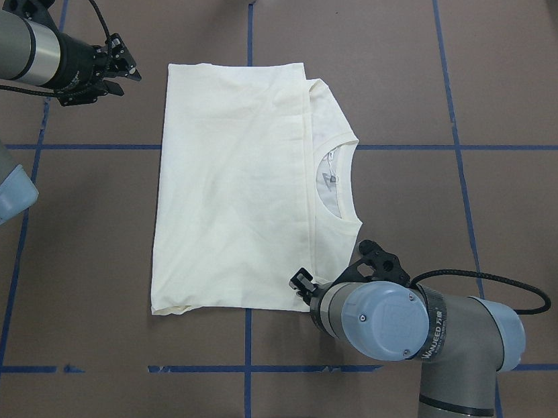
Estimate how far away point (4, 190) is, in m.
0.54
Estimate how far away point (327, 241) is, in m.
0.83
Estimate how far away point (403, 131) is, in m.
0.92
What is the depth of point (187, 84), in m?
0.93
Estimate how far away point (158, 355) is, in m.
0.76
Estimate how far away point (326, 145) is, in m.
0.90
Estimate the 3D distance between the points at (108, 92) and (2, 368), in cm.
47.4
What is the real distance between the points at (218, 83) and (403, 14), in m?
0.44
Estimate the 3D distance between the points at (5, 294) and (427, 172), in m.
0.78
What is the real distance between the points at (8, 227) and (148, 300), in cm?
29.1
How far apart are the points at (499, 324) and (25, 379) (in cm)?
69.1
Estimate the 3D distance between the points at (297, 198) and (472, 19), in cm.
57.3
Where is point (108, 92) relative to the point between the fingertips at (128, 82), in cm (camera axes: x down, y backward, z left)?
2.2, 2.8, 2.4
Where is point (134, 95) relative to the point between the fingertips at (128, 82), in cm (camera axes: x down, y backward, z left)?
-1.9, -17.4, 3.7
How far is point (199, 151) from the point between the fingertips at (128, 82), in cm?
18.7
